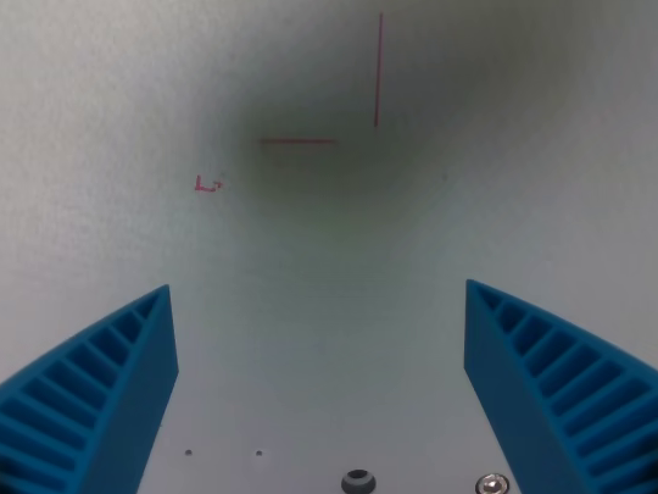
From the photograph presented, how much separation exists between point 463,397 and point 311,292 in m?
0.097

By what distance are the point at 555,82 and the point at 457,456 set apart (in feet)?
0.640

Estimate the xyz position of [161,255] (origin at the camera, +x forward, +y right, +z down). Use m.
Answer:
(0.340, -0.077, 0.004)

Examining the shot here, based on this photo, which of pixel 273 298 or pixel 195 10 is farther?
pixel 273 298

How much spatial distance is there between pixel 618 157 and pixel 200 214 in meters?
0.186

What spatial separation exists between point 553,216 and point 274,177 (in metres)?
0.127

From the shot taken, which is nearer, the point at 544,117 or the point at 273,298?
the point at 544,117

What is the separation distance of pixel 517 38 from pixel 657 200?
0.327 ft

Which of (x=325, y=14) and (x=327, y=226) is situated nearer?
(x=325, y=14)

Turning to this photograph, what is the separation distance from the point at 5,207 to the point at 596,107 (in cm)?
26.1

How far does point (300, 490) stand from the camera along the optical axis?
394mm

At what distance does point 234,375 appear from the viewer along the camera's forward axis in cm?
36.6

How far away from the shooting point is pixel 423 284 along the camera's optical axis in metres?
0.351

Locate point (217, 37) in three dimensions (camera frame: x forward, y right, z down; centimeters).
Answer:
(30.4, -4.6, -8.6)

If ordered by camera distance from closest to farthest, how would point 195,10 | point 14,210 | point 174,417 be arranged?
1. point 195,10
2. point 14,210
3. point 174,417

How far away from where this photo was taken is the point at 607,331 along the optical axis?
362mm

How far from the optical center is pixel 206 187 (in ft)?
1.077

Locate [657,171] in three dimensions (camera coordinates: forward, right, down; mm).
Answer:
(333, 145, -33)

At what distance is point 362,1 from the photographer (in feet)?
0.987

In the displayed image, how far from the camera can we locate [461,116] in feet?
1.051

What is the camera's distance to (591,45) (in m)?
0.312

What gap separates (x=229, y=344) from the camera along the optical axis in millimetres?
360

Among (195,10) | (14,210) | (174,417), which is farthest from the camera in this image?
(174,417)
